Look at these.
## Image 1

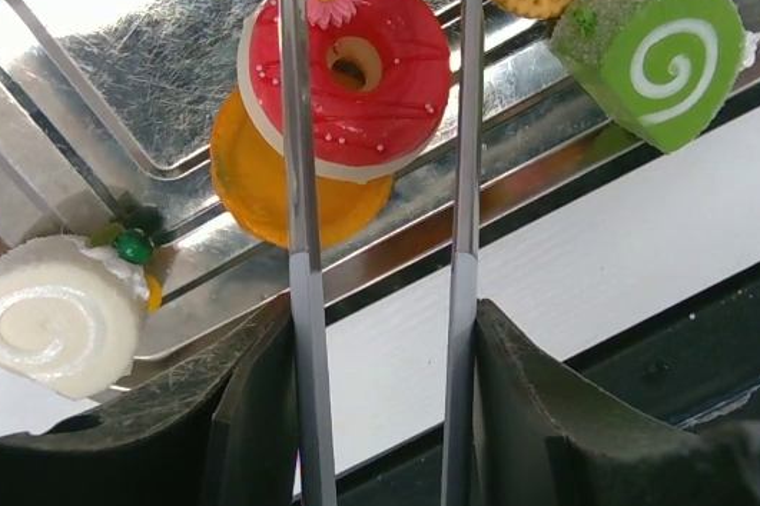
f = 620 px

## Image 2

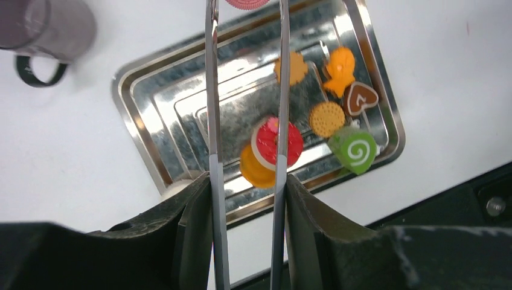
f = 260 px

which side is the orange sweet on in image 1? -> Left.
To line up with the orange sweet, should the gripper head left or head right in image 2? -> Right.
